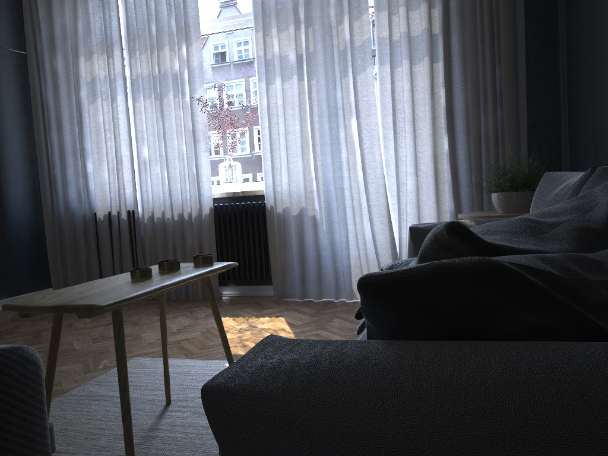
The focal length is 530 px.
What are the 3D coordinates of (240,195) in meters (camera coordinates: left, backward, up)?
(0.50, -4.13, 0.32)

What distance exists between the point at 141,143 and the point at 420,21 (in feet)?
7.44

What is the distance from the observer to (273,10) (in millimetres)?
3794

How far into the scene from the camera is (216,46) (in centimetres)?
436

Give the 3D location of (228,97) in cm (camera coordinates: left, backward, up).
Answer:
(63, -437, 115)

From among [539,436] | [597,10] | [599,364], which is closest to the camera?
[539,436]

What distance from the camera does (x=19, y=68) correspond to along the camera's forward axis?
15.1ft

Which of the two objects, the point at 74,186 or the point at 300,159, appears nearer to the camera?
the point at 300,159

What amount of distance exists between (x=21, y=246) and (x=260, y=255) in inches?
85.0

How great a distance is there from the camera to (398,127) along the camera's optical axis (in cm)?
356

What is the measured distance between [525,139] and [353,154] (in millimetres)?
1113

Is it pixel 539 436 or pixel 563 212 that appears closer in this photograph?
pixel 539 436

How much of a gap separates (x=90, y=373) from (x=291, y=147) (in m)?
2.06

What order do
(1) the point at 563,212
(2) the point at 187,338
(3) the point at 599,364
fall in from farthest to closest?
(2) the point at 187,338
(1) the point at 563,212
(3) the point at 599,364

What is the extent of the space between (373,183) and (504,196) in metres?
1.11

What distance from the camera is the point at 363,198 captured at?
370cm

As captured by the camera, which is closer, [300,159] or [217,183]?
[300,159]

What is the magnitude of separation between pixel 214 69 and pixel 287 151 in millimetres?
1149

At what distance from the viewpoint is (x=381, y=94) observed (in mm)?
3611

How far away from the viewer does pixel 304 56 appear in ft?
12.3

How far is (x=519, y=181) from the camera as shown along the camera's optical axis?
2640 millimetres

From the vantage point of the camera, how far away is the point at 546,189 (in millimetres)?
1981

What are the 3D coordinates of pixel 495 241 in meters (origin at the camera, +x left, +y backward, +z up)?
(-0.31, -0.85, -0.01)
